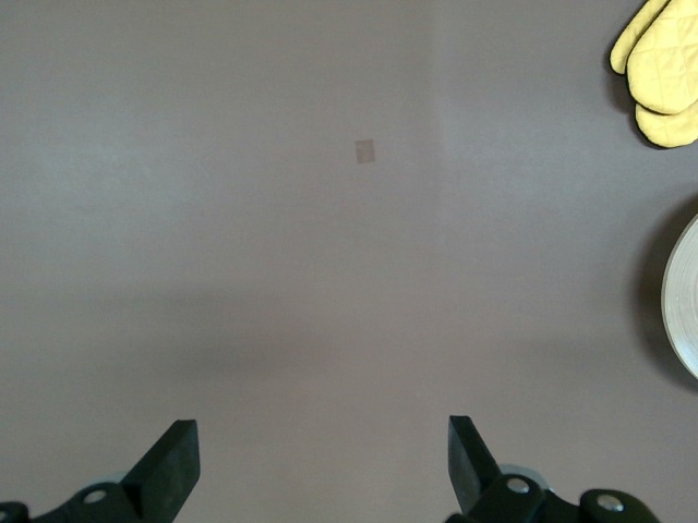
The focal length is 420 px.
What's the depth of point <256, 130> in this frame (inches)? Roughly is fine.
22 inches
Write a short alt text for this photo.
Two dark gripper fingers reach over a mostly bare grey surface, with a yellow quilted item and part of a pale round object at the right edge.
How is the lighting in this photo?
The lighting is soft and a little dim, with dark shadows beside the objects on the right.
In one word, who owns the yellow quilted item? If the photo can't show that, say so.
Unknown
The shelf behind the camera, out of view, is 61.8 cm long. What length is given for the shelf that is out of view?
The shelf's length is given as 61.8 cm.
